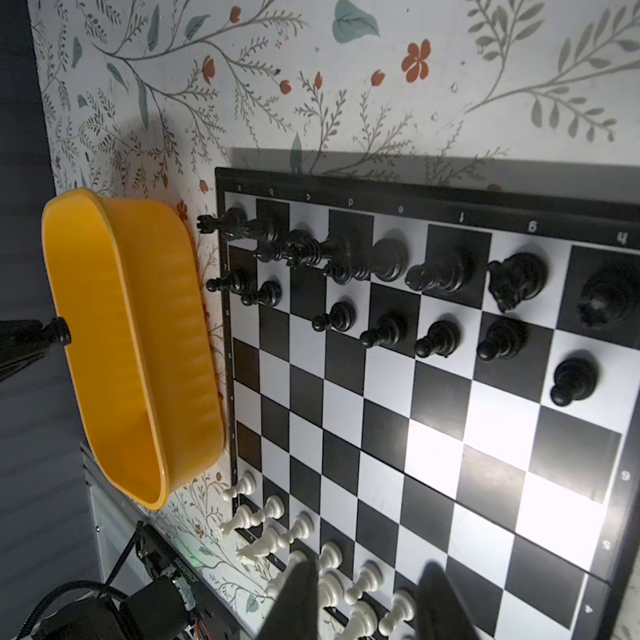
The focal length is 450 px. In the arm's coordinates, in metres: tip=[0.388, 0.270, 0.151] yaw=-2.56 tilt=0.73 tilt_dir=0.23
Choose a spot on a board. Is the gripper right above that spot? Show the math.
Board: pixel (437, 463)
Spot straight below the gripper: (551, 407)
Gap right in the picture: about -0.054 m
Gap up in the picture: about -0.044 m
Picture right, in the arm's axes = (cos(yaw), sin(yaw)) = (cos(-2.56), sin(-2.56)) = (-0.836, -0.549)
Picture up, in the arm's axes = (-sin(yaw), cos(yaw)) = (0.549, -0.836)
Move = gap right * picture right + gap up * picture up = -0.054 * (-0.836, -0.549) + (-0.044) * (0.549, -0.836) = (0.021, 0.066) m
New position = tip + move = (0.388, 0.270) + (0.021, 0.066) = (0.409, 0.336) m
Length of the move = sqrt(0.021^2 + 0.066^2) = 0.069 m
Lined up (within 0.02 m)? 0.069 >= 0.02, so no
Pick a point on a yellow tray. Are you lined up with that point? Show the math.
Yellow tray: pixel (115, 246)
Spot straight below the gripper: (551, 407)
Gap right in the picture: about -0.281 m
Gap up in the picture: about 0.055 m
Picture right, in the arm's axes = (cos(yaw), sin(yaw)) = (cos(-2.56), sin(-2.56)) = (-0.836, -0.549)
Picture up, in the arm's axes = (-sin(yaw), cos(yaw)) = (0.549, -0.836)
Move = gap right * picture right + gap up * picture up = -0.281 * (-0.836, -0.549) + 0.055 * (0.549, -0.836) = (0.265, 0.108) m
New position = tip + move = (0.388, 0.270) + (0.265, 0.108) = (0.653, 0.378) m
Length of the move = sqrt(0.265^2 + 0.108^2) = 0.286 m
Lined up (within 0.02 m)? 0.286 >= 0.02, so no
